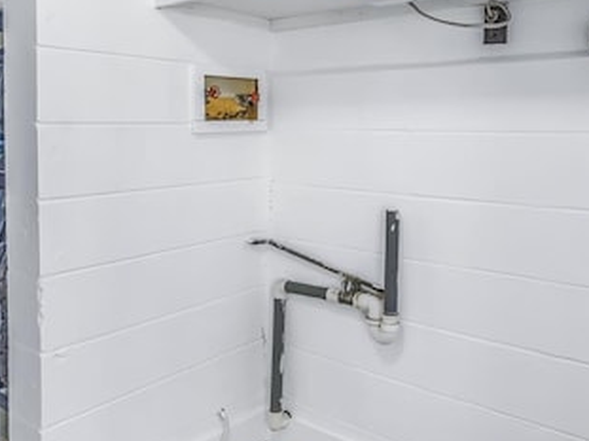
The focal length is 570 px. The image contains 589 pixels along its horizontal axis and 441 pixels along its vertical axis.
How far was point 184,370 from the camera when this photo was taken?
2.14m

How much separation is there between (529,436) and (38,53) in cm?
179

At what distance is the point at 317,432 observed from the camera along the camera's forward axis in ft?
7.43

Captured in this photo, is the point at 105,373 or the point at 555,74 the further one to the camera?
the point at 105,373

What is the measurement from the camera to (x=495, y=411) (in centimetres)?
175

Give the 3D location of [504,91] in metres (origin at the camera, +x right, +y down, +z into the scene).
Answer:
(0.63, -0.38, 1.61)

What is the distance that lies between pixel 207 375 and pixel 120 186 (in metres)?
0.79

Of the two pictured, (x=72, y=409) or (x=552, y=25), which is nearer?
(x=552, y=25)

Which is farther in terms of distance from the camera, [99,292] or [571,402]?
[99,292]

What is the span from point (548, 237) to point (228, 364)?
1296mm

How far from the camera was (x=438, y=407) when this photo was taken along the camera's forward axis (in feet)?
6.22

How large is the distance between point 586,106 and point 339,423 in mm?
1433

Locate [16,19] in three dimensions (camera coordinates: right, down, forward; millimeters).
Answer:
(-792, -588, 1743)

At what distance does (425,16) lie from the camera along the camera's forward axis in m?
1.73

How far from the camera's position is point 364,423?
83.6 inches

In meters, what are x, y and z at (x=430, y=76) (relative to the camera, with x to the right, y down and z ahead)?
(0.45, -0.47, 1.78)

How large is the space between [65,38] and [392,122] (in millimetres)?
1024

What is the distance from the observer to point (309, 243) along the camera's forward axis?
7.27 feet

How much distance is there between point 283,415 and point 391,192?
996 mm

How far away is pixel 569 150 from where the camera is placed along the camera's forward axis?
1.50 metres

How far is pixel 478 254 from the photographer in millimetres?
1736
